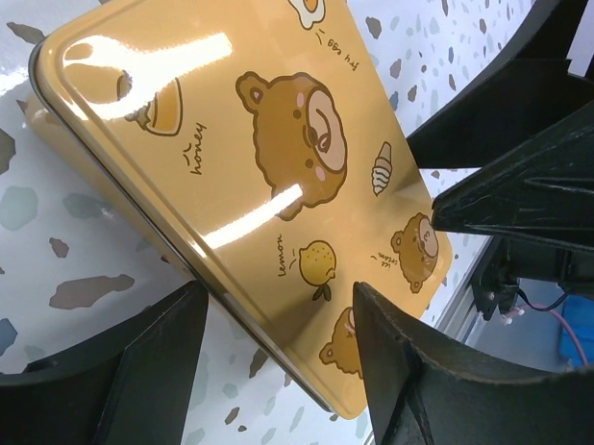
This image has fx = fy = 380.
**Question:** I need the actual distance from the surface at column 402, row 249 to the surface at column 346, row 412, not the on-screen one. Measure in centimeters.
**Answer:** About 8.1 cm, straight-line.

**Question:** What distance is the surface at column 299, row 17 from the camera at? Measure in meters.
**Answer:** I'd estimate 0.138 m.

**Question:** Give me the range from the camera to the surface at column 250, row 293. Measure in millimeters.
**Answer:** I'd say 131 mm.

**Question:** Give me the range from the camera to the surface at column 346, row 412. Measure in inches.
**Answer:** 6.6 in from the camera.

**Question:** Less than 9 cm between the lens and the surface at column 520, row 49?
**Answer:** No

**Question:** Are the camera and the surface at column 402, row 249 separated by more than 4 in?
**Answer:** Yes

